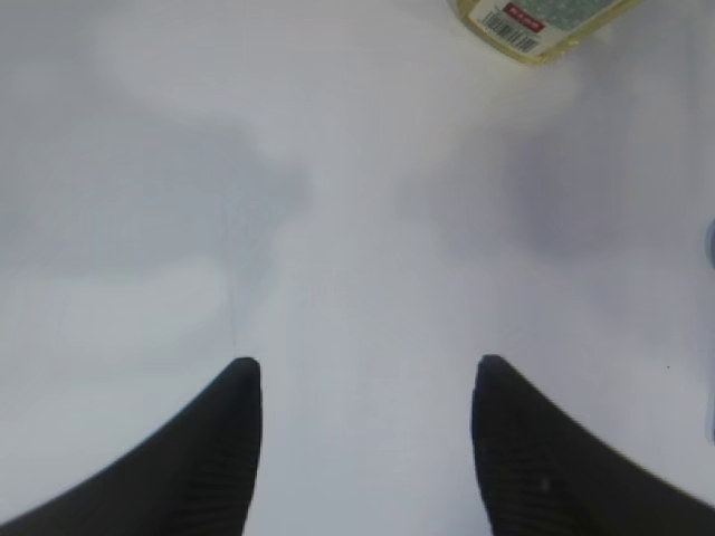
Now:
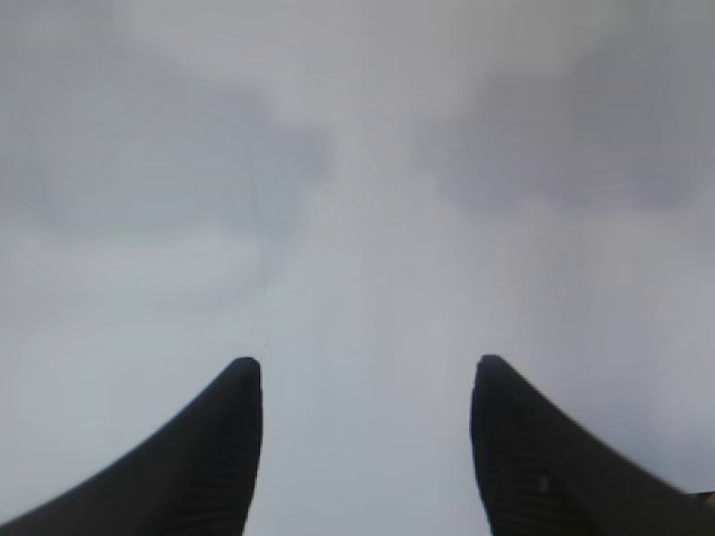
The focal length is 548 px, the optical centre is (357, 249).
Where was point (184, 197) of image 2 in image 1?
[161, 276]
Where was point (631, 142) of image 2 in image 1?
[582, 231]
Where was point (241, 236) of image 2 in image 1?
[215, 314]
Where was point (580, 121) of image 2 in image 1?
[535, 211]
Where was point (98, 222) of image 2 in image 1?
[74, 300]
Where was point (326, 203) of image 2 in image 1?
[298, 283]
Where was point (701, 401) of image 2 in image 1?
hidden
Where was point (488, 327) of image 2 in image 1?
[453, 405]
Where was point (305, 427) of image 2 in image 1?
[271, 508]
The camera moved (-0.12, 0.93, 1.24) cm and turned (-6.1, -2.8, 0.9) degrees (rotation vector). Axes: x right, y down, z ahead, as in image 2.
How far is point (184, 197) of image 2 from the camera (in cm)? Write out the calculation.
In image 1: (161, 276)
Lens distortion: small
With the camera's turn undone = (161, 276) rotated by (6.1, 2.8, -0.9) degrees = (191, 220)
Parallax in y = 220 - 197 = 23 px
Pixels from centre = 220 - 249 = -29 px
Depth = (focal length · move down - pixels from centre · move ahead) / parallax = (548 · 0.93 - (-29) · 1.24) / 23 = (509.64 - (-35.96)) / 23 = 545.6 / 23 = 23.7 cm
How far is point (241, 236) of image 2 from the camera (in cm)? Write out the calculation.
In image 1: (215, 314)
Lens distortion: small
With the camera's turn undone = (215, 314) rotated by (6.1, 2.8, -0.9) degrees = (245, 257)
Parallax in y = 257 - 236 = 21 px
Pixels from centre = 257 - 249 = 8 px
Depth = (focal length · move down - pixels from centre · move ahead) / parallax = (548 · 0.93 - 8 · 1.24) / 21 = (509.64 - 9.92) / 21 = 499.72 / 21 = 23.8 cm
